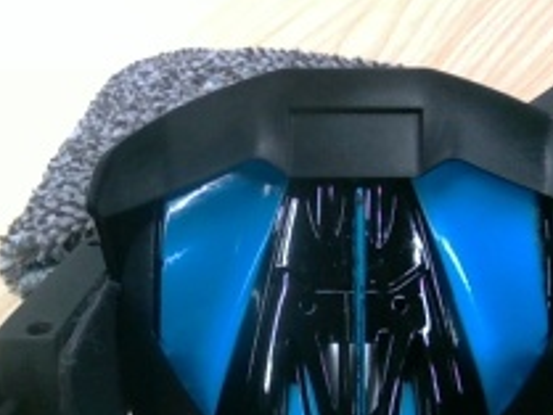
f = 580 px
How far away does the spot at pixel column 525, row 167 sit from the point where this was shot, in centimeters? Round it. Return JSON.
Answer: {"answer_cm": 7}
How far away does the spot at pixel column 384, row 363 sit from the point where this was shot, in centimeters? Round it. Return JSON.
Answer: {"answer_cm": 7}
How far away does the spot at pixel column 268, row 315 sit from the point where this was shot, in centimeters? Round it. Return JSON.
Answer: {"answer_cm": 7}
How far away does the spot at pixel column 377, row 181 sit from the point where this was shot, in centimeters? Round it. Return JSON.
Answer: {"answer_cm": 7}
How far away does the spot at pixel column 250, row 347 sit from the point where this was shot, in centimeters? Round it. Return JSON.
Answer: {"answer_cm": 7}
